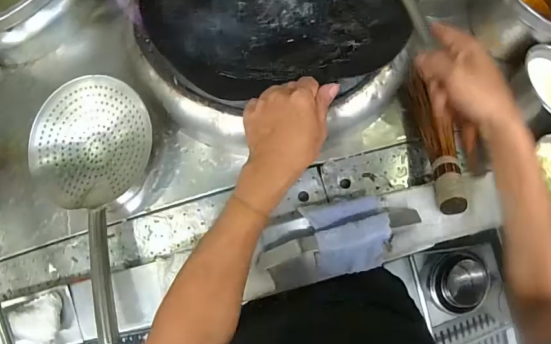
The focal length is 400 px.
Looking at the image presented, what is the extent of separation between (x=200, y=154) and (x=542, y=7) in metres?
0.711

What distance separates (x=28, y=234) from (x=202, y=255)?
0.473m

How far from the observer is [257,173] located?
412 mm

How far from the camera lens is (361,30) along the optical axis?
60.3 centimetres

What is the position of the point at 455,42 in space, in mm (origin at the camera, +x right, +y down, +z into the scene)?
(192, -146, 386)

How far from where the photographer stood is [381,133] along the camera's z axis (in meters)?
0.702

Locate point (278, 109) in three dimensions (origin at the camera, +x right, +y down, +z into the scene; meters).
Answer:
(0.002, -0.066, 0.420)

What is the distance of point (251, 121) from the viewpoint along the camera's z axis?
434 mm

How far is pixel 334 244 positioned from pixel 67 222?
0.473 meters

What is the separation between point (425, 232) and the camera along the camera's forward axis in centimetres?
58.4

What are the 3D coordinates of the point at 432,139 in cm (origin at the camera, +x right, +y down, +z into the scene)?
(25.6, -5.7, 61.7)

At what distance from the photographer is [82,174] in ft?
2.110

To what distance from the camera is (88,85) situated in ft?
2.060

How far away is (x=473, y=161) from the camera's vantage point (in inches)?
14.43

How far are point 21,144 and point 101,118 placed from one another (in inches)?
8.70

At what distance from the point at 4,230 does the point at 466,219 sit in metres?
0.844

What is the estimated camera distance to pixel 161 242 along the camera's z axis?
648mm
